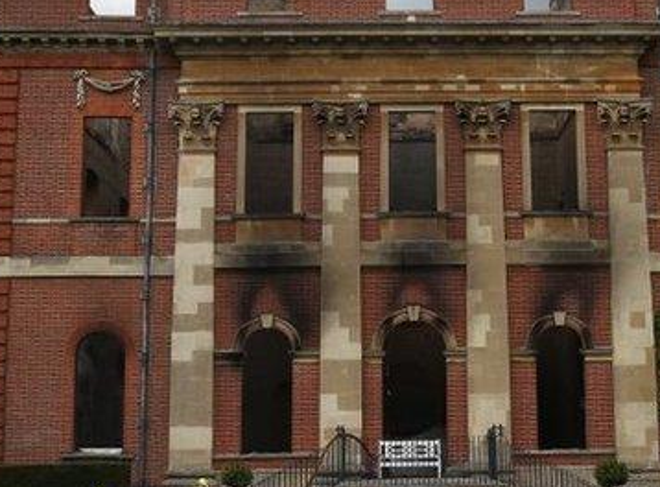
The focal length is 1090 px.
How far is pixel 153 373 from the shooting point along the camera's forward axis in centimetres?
2427

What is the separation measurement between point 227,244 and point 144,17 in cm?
571

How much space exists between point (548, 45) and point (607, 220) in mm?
4206

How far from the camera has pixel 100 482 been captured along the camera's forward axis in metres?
21.8

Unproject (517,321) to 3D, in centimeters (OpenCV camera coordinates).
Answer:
(412, 173, 2379)

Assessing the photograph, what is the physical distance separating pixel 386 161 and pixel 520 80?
3583 mm

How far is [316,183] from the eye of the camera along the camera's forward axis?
24.7 metres

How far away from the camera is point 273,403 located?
27498mm

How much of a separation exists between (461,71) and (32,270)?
34.9 feet

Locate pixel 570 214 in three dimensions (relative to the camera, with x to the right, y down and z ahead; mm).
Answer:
(5429, -646, 24278)

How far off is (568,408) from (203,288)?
32.2 feet

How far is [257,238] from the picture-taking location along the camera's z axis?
24.5m

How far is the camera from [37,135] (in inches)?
997

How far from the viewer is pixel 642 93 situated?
81.6 ft

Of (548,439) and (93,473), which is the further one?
(548,439)

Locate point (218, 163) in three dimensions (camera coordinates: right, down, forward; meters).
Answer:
(-2.51, -1.82, 24.84)

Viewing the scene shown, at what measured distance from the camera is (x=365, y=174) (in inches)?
970

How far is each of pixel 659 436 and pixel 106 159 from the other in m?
15.0

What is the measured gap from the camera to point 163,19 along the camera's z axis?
83.2 feet
